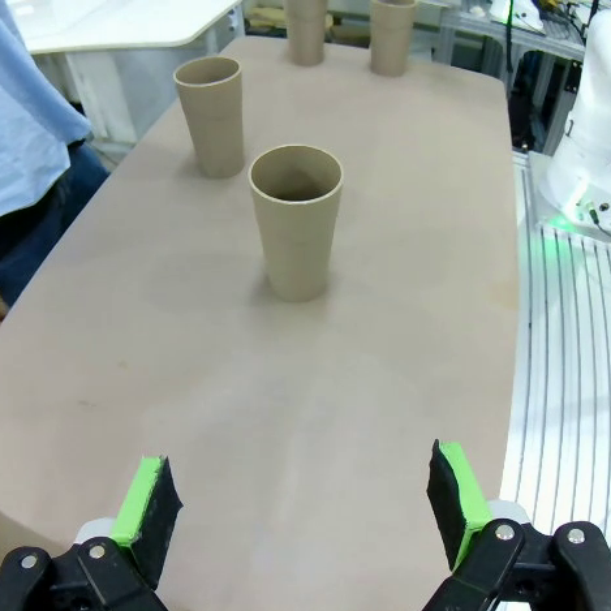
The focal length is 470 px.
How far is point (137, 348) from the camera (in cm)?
51.3
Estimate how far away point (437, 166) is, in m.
0.653
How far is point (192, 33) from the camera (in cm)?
103.5
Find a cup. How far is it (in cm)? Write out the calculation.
Pixel: (295, 179)
Edge pixels: (258, 223), (335, 223)
Size in the image = 335 - 258 = 77 px
True size ≈ 7.2 cm
Depth = focal length · true size / size in the image = 470 · 7.2 / 77 = 43.9 cm
